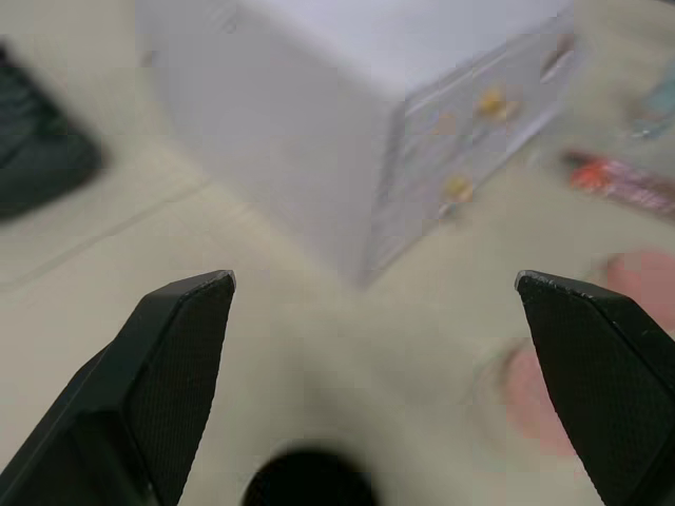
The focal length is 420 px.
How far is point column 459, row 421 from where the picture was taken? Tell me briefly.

I'd say 19.5cm.

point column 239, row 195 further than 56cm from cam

no

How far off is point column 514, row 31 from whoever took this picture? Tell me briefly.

Its depth is about 21.2cm.

